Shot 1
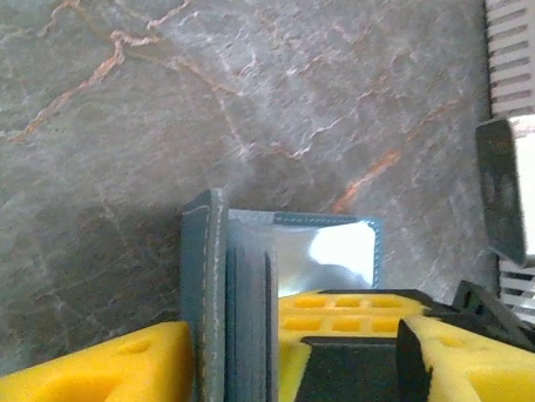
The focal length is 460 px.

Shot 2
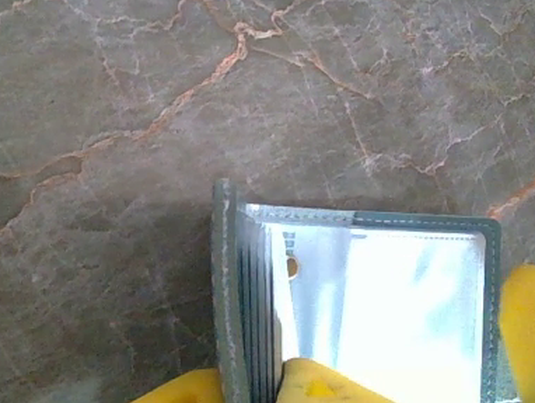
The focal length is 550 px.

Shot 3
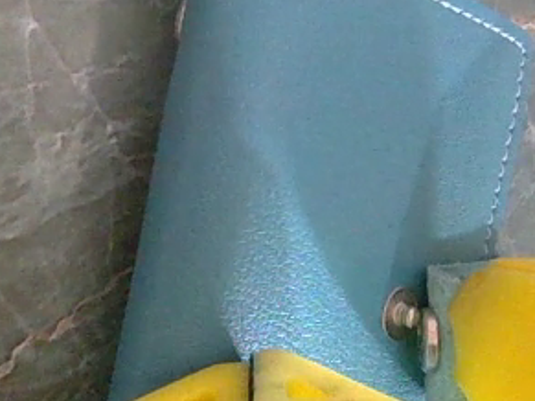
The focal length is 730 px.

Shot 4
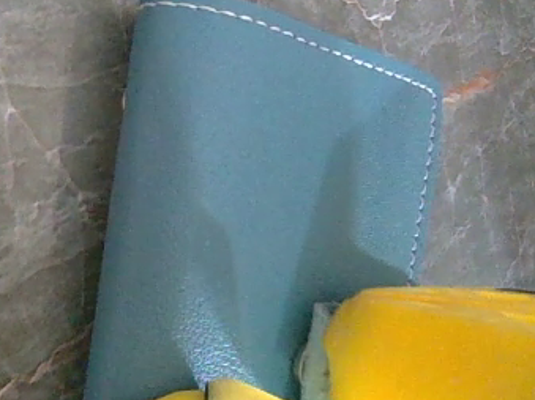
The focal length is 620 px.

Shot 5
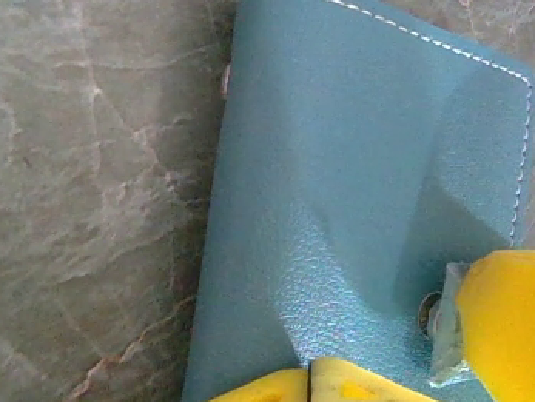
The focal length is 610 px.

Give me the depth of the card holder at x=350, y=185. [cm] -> 9.6 centimeters
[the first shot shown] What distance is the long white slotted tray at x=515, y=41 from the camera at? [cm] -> 25.9 centimeters
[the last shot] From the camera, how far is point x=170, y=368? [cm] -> 9.7 centimeters
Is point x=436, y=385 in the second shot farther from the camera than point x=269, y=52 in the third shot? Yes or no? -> yes
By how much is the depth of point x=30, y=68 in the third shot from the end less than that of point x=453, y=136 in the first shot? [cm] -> 16.4 centimeters
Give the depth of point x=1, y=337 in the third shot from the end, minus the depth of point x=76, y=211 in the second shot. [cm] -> -3.5 centimeters
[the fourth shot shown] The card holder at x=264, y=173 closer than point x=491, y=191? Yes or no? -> yes
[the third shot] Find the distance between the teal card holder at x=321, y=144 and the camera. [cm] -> 9.9 centimeters
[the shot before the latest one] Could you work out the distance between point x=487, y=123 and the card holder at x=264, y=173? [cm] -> 12.1 centimeters
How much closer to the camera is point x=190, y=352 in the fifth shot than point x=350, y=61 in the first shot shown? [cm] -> 10.7 centimeters
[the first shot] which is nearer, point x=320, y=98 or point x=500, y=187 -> point x=500, y=187
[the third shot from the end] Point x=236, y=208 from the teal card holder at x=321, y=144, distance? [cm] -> 1.6 centimeters
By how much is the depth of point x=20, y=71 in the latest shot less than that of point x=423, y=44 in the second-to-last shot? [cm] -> 8.6 centimeters
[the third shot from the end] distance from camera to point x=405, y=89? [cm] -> 10.9 centimeters
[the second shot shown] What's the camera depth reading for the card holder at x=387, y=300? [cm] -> 16.2 centimeters
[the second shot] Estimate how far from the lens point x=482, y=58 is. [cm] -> 19.2 centimeters
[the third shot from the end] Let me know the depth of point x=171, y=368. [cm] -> 9.2 centimeters
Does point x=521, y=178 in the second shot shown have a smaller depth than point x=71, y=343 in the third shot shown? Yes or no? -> no
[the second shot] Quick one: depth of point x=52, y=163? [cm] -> 12.0 centimeters
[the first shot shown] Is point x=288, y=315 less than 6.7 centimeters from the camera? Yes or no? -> no
